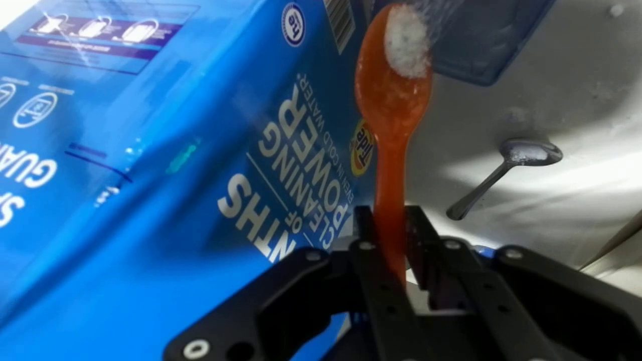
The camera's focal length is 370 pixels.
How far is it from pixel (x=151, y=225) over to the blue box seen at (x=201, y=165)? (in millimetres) approx 29 mm
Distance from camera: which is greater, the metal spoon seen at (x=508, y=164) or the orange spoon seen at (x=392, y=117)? I think the metal spoon.
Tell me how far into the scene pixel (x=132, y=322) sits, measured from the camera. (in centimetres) That's 13.3 cm.
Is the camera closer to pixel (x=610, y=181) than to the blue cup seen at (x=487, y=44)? no
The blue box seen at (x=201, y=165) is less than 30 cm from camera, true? yes
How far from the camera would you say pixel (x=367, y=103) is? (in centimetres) I'd estimate 15.7 cm.
